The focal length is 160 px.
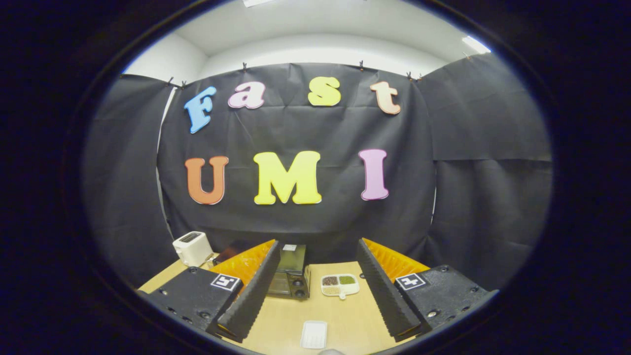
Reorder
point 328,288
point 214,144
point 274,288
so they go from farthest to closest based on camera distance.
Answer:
1. point 214,144
2. point 328,288
3. point 274,288

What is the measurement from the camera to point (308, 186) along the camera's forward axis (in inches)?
31.98

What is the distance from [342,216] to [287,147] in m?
0.506

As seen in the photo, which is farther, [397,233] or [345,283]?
[397,233]

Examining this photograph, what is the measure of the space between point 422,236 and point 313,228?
72.0 centimetres

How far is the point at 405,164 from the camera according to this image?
0.817 meters

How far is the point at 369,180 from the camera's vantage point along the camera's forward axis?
2.644 feet

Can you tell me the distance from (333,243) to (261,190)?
504 millimetres

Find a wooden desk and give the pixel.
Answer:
(355, 320)

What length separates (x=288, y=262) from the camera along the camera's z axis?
1.545ft

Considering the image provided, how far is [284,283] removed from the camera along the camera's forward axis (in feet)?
1.319

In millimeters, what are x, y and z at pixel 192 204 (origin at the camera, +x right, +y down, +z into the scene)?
(-771, 173, 718)

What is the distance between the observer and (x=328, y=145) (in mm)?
820

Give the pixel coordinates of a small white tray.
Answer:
[314, 334]

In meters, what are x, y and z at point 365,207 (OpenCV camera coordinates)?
(0.244, 0.171, 0.817)

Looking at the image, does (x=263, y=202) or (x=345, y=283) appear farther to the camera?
(x=263, y=202)

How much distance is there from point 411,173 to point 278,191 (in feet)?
2.463

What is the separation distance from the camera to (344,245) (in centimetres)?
80.7

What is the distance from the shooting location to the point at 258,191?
789 millimetres

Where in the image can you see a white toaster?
(192, 248)

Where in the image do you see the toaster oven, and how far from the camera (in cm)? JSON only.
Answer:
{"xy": [291, 276], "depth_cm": 40.0}
